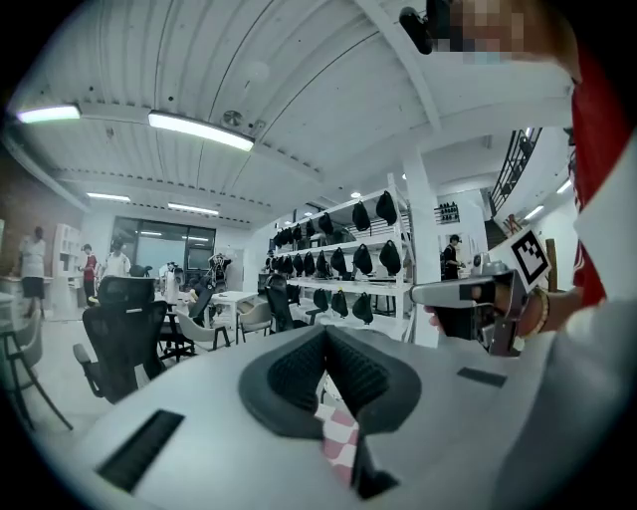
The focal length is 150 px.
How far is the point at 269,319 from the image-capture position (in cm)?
176.6

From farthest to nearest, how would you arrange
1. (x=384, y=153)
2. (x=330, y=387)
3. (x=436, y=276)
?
(x=384, y=153), (x=436, y=276), (x=330, y=387)

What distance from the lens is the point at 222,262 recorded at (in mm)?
3725

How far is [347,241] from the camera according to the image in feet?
5.56

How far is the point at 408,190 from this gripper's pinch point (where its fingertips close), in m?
1.81

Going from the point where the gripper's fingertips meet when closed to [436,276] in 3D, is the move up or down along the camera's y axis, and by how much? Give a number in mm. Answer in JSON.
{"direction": "down", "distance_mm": 174}

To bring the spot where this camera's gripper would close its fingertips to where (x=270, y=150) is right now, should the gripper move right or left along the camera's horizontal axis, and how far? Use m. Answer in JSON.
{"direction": "left", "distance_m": 0.741}

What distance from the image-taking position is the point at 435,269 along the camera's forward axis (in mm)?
1273

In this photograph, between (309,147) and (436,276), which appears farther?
(309,147)

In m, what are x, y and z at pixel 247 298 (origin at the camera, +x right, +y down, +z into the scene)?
(-1.190, 0.717, 2.192)

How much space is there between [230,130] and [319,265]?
1.72m

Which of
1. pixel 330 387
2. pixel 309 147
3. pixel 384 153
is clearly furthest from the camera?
pixel 309 147

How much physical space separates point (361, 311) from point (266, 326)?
4.433 ft

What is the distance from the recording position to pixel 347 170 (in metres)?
2.12

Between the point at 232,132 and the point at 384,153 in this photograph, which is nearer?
the point at 232,132

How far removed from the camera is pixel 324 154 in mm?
2043

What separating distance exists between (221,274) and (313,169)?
352.5cm

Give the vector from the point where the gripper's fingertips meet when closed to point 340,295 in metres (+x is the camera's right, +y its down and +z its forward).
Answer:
(0.171, 0.346, 1.279)

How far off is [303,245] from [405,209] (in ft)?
4.80

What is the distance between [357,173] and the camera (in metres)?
2.07

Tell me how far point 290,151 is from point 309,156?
0.990 ft

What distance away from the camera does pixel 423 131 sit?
129.4 centimetres

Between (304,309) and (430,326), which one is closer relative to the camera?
(430,326)

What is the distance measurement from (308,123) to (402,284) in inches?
79.01

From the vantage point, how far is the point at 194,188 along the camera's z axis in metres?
2.54

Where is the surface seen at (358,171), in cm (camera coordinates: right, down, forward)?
(53.9, -120.1, 201.5)

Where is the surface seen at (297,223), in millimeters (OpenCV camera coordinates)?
(-349, -417, 2058)
